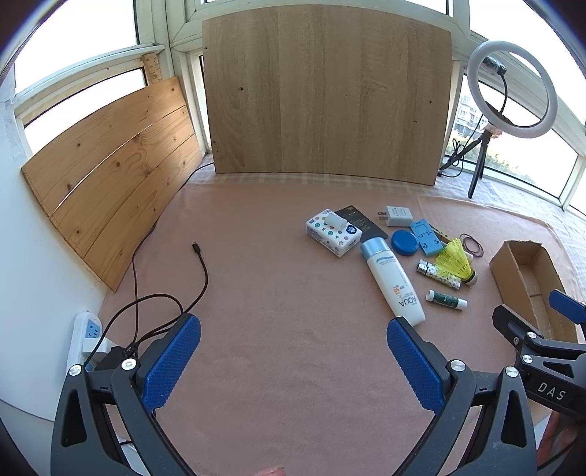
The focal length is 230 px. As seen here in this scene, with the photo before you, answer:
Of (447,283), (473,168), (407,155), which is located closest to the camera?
(447,283)

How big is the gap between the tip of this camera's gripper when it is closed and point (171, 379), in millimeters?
80

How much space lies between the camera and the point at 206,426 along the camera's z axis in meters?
0.187

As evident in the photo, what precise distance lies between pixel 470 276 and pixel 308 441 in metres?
0.327

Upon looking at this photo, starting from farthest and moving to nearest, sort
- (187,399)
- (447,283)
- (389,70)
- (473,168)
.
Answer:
(473,168) > (389,70) > (447,283) > (187,399)

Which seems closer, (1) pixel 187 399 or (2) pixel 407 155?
(1) pixel 187 399

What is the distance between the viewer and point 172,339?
0.081 m

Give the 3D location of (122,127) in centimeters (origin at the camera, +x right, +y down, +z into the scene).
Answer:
(-31.9, -22.5, 27.9)

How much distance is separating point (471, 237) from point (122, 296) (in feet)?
2.191

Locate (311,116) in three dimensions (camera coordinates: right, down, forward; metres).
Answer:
(0.036, -0.282, 0.420)

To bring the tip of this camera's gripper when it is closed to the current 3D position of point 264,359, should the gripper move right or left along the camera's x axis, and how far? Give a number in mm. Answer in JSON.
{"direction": "left", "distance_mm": 35}

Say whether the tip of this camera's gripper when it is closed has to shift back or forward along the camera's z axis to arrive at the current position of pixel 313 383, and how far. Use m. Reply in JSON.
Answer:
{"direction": "forward", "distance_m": 0.095}

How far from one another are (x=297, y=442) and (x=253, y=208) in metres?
0.389

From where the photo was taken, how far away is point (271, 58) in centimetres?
34.0

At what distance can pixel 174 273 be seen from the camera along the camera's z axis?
1.085ft

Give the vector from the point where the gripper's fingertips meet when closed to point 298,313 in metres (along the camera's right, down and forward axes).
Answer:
(0.006, 0.049, 0.154)

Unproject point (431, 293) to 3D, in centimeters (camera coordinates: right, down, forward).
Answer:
(19.7, 6.4, 27.5)

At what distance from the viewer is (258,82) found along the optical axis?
0.378 meters

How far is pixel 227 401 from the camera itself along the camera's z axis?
211 mm

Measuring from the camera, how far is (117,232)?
1.018 feet

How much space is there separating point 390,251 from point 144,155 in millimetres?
492

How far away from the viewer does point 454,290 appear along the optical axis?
0.288 m

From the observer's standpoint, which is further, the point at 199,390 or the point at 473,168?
the point at 473,168

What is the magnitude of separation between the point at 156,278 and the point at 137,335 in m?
0.105

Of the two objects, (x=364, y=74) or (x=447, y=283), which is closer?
(x=447, y=283)

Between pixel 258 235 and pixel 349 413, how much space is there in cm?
30.1

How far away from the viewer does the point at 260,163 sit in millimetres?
501
